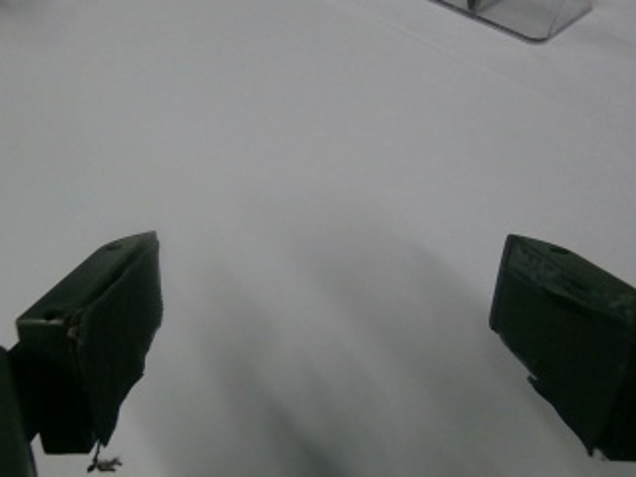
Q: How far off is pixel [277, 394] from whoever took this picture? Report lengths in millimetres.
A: That's 136 mm.
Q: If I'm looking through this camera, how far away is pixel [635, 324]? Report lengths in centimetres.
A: That's 7 cm.
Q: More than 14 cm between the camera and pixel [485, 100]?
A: yes
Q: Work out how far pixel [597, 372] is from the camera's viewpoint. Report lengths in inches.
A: That's 3 in.
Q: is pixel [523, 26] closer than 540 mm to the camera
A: yes
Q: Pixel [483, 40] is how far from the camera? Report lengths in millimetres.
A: I'd estimate 248 mm.
